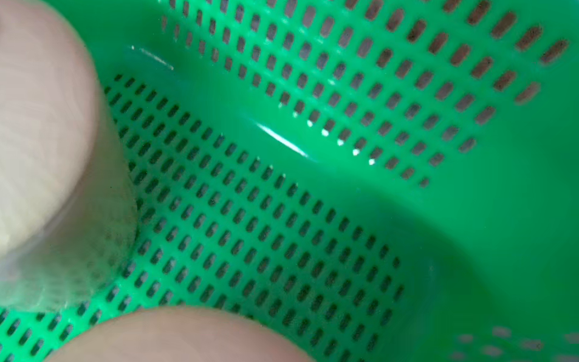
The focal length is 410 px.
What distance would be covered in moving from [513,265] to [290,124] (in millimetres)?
96

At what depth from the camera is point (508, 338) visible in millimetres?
155

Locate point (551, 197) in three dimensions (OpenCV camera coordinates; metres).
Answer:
(0.078, 0.007, 0.157)

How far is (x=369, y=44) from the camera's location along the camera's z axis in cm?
16.3

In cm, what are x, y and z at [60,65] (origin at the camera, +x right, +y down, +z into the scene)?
(-5.7, -2.8, 9.7)

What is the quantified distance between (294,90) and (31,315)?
0.466ft

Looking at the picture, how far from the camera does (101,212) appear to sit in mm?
113

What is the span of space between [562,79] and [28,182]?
14.6 centimetres

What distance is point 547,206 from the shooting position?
0.159m

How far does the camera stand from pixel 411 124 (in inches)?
6.88

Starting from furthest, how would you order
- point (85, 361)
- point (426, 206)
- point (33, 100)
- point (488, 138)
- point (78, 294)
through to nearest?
1. point (426, 206)
2. point (488, 138)
3. point (78, 294)
4. point (33, 100)
5. point (85, 361)

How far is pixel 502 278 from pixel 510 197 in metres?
0.027

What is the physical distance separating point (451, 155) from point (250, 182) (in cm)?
7.6

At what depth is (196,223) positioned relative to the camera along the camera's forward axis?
180 mm

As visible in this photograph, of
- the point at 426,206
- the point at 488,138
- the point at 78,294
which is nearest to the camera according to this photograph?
the point at 78,294

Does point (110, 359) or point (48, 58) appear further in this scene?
point (48, 58)

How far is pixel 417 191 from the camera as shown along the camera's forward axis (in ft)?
0.622

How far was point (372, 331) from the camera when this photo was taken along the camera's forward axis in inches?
7.03

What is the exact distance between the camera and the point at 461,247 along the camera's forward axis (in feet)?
0.606

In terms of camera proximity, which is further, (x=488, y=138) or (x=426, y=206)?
(x=426, y=206)

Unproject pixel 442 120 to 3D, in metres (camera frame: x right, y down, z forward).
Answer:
(0.050, -0.018, 0.169)

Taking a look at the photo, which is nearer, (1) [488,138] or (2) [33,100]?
(2) [33,100]

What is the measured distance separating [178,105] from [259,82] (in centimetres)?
4.0
